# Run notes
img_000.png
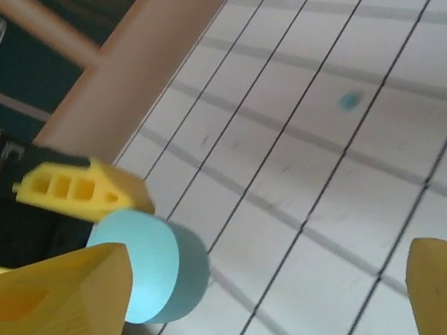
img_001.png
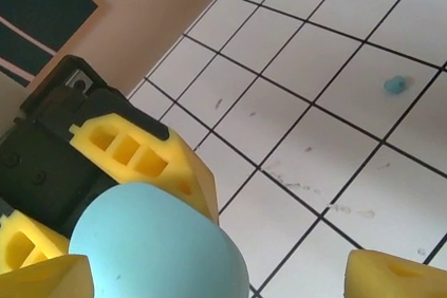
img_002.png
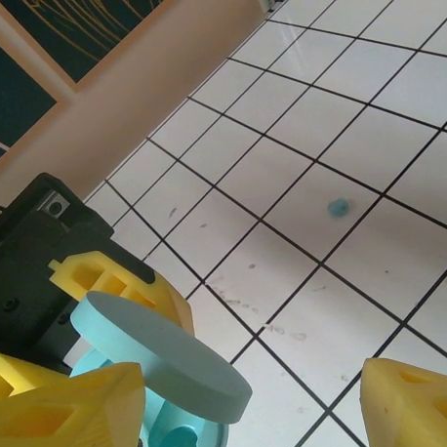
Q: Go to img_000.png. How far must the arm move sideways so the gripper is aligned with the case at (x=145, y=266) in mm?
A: 46mm left.
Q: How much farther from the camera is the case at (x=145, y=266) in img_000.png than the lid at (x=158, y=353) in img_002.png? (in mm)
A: 51mm.
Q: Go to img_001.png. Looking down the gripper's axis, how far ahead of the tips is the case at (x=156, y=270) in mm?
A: 16mm.
